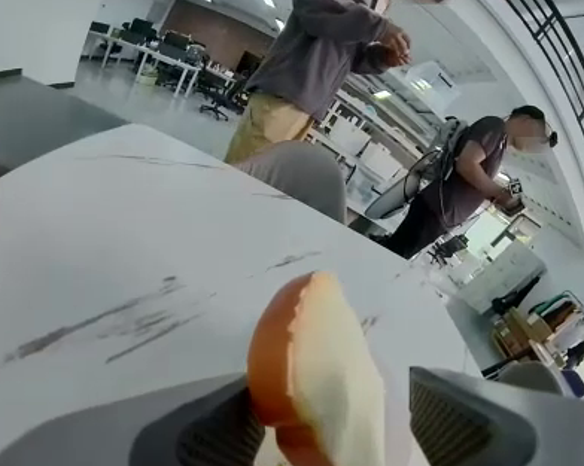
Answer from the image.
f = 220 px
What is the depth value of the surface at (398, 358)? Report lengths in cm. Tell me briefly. I'd say 21.6 cm.
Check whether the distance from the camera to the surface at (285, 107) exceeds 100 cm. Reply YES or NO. NO
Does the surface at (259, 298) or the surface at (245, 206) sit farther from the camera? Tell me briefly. The surface at (245, 206) is more distant.
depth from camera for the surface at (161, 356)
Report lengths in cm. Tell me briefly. Depth: 12.5 cm.
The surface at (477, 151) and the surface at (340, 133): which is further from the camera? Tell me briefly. The surface at (340, 133) is the farther one.
